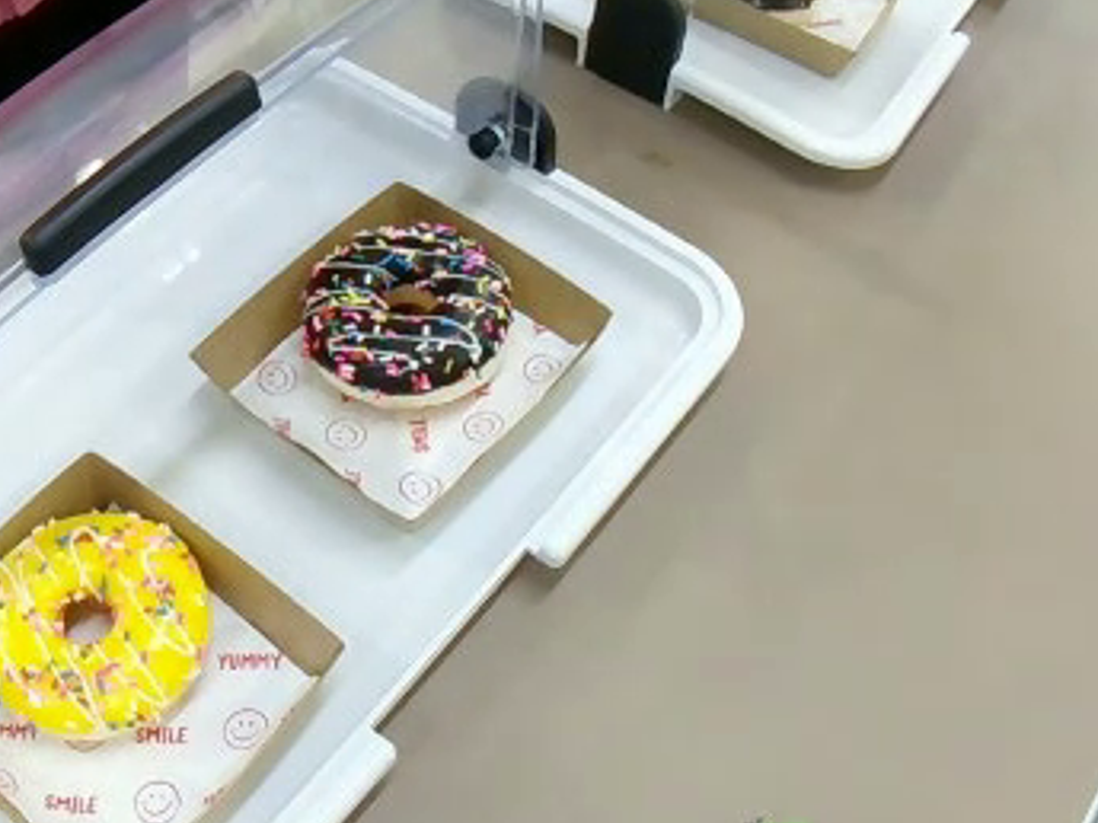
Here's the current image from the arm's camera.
breadth of the sprinkled donut located at (410, 304) = 0.09 m.
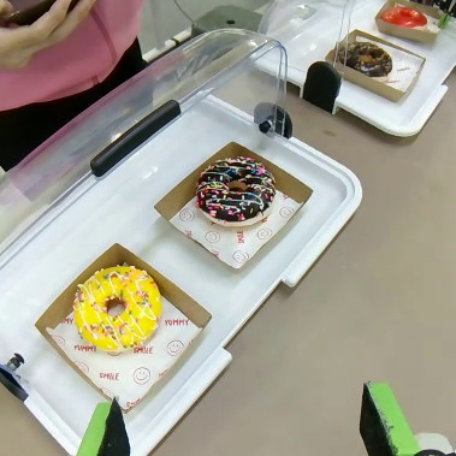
breadth of the yellow donut located at (114, 286) = 0.09 m.
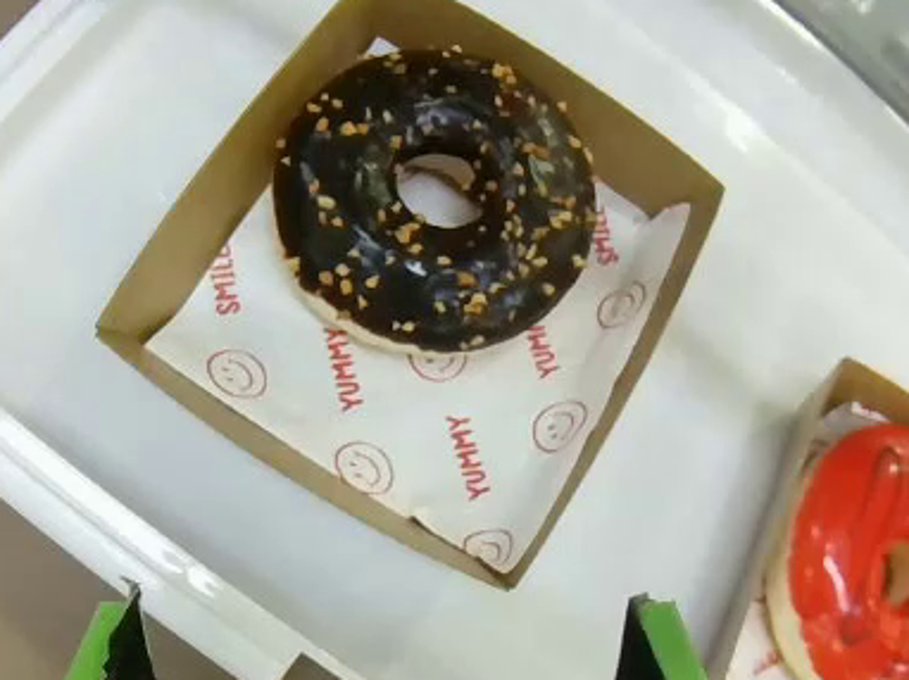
breadth of the donut located at (405, 281) = 0.09 m.
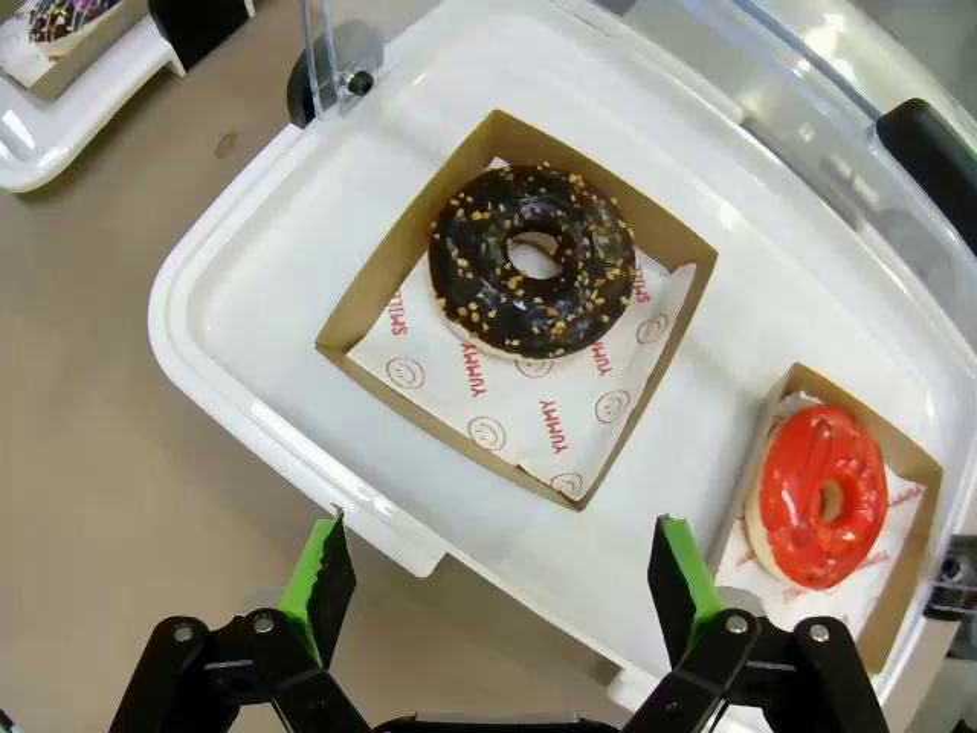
breadth of the cardboard box located at (504, 136) = 0.13 m.
